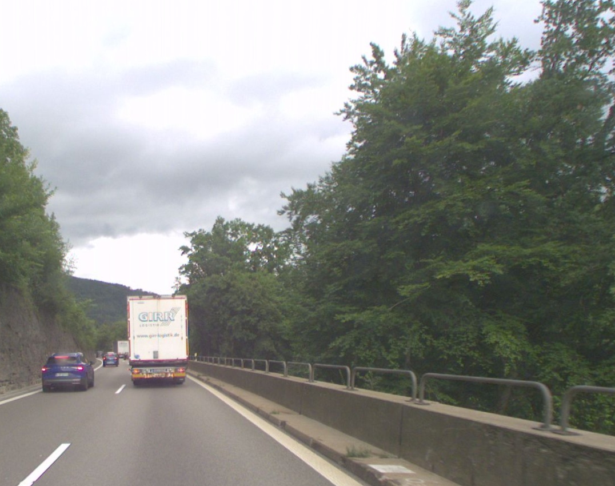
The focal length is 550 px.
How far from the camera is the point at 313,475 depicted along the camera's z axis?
6514 mm

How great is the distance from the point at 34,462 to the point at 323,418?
18.5 ft

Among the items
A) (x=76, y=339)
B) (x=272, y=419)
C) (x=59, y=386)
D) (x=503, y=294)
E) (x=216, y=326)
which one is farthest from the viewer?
(x=216, y=326)

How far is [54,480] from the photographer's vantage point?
577cm

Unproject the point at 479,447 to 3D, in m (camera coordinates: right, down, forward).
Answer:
(1.62, 1.98, 5.76)

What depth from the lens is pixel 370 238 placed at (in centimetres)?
2913

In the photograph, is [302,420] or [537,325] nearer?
[302,420]

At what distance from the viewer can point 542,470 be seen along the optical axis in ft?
16.1

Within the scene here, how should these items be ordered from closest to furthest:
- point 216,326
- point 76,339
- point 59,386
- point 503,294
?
point 59,386
point 503,294
point 76,339
point 216,326

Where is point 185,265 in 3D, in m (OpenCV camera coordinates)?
(-15.58, 2.59, 70.68)

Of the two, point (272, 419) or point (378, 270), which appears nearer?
point (272, 419)

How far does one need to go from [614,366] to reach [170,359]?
22441 mm

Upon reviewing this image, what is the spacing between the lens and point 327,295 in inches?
1118

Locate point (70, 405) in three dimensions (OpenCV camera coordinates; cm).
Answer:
(-693, 462, 1495)

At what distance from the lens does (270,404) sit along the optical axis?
13.9m

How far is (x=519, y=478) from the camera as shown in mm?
5143

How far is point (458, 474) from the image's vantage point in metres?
6.04

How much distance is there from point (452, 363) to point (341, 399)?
29.1m

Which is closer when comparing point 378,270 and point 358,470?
point 358,470

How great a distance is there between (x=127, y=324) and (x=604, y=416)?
2334 centimetres

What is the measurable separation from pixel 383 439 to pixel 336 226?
22675mm

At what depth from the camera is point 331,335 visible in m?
30.3

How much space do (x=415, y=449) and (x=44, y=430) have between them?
6919mm
